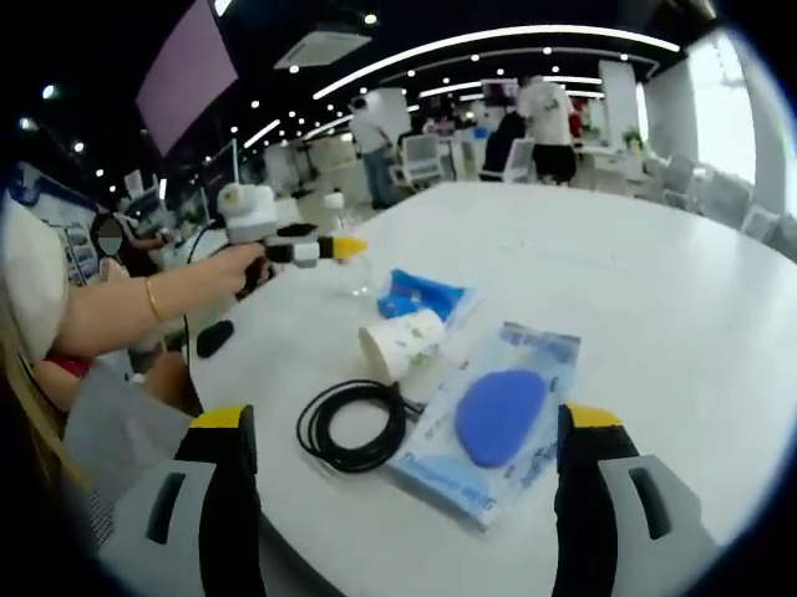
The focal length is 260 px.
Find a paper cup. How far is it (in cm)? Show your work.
Pixel: (394, 342)
Edges: (395, 317), (412, 362)
Size in the image = sqrt((412 - 395)^2 + (362 - 317)^2) = 48 px
Actual size: about 5.2 cm
Depth = focal length * actual size / size in the image = 260 * 5.2 / 48 = 28.2 cm
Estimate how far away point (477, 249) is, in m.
0.516
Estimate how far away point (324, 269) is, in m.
0.590
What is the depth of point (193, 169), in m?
3.084
